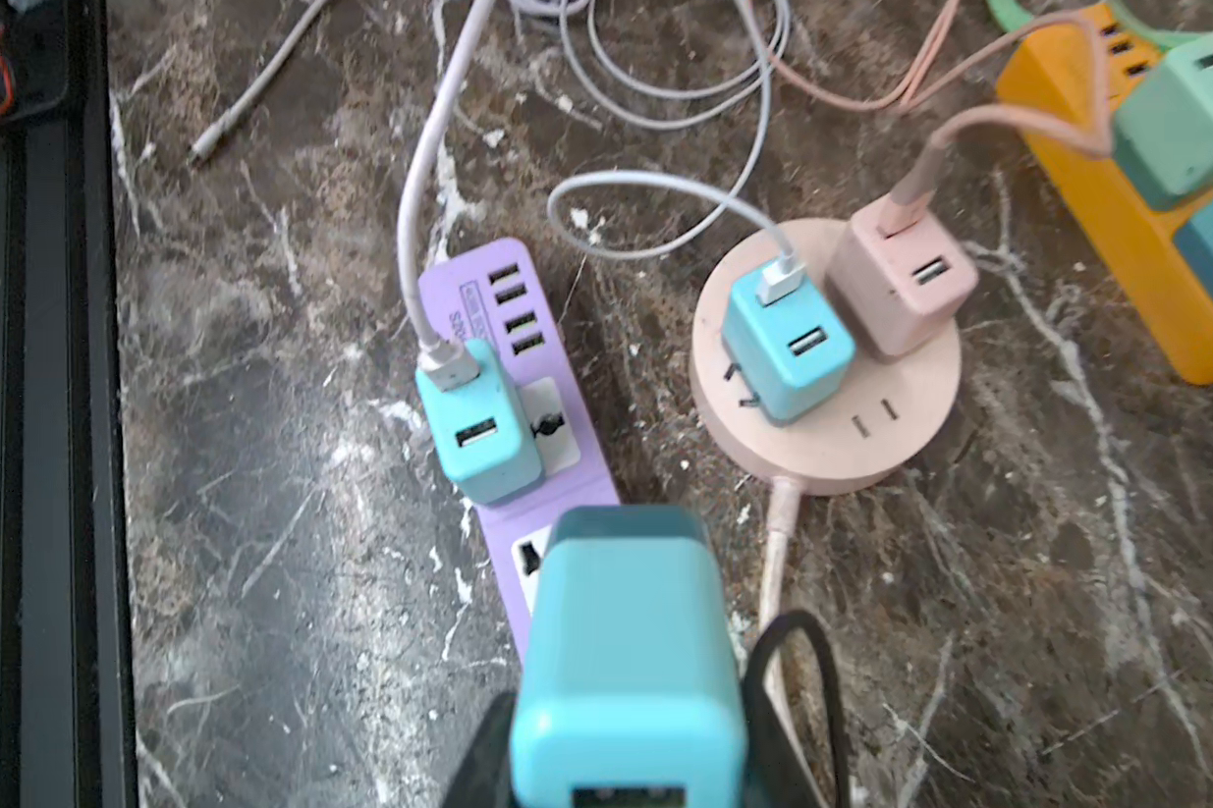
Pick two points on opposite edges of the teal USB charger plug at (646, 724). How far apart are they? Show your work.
True size ≈ 2.5 cm
Edges: (513, 724), (744, 724)
Apparent size = 744 - 513 = 231 px
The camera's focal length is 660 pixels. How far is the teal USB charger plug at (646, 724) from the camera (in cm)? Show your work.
Distance = focal length × true size / apparent size = 660 × 2.5 / 231 = 7.1 cm
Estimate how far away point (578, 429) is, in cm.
24.4
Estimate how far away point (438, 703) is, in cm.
24.2
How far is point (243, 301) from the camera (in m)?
0.30
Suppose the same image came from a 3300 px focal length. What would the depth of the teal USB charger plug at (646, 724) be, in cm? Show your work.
Distance = focal length × true size / apparent size = 3300 × 2.5 / 231 = 35.7 cm
